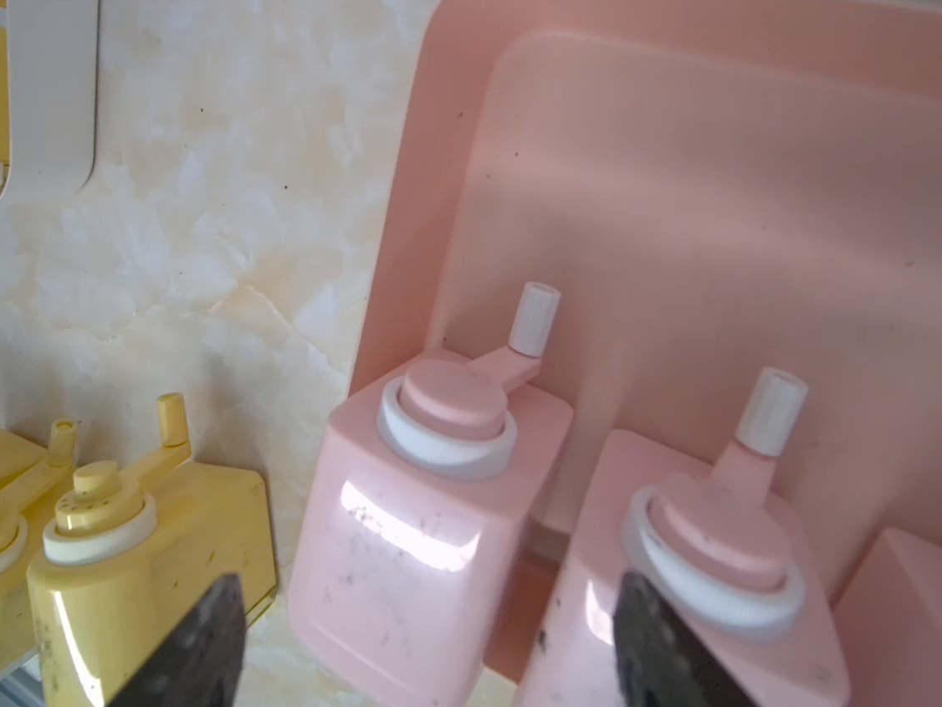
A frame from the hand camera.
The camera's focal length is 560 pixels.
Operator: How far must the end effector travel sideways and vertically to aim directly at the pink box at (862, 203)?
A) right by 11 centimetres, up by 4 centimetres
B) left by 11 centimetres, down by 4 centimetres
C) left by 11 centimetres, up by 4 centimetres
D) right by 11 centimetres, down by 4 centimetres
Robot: A
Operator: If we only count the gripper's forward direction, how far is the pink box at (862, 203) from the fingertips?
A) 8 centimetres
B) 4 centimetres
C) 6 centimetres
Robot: A
